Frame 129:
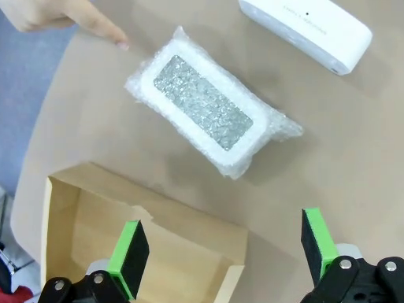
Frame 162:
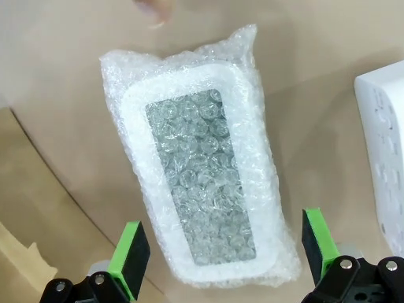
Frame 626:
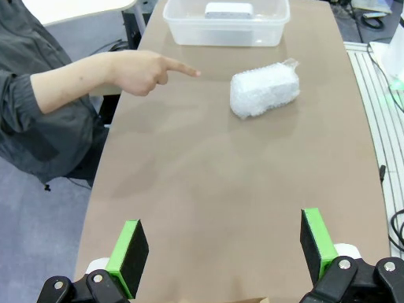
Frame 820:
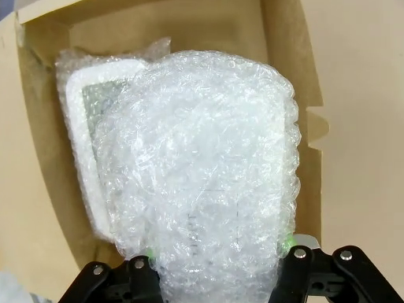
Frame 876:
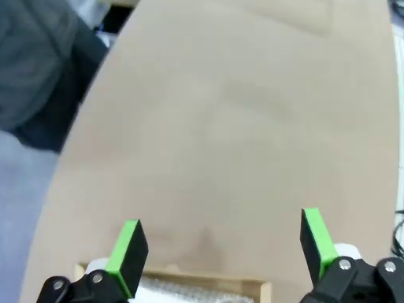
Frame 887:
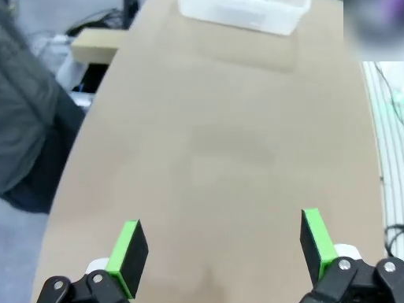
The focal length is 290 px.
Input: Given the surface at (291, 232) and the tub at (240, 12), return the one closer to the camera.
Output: the surface at (291, 232)
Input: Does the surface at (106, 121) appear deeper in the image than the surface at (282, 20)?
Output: no
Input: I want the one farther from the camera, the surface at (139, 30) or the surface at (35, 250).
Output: the surface at (35, 250)
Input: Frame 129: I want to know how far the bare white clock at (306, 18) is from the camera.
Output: 0.235 meters
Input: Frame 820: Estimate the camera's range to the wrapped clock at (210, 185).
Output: 0.111 meters
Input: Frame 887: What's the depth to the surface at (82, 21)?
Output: 1.999 meters
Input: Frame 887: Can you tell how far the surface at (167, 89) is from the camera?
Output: 0.567 meters
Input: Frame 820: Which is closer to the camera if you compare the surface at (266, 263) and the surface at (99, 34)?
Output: the surface at (266, 263)
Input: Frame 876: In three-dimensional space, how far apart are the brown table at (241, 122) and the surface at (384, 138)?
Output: 0.295 meters
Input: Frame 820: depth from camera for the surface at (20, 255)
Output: 0.230 meters
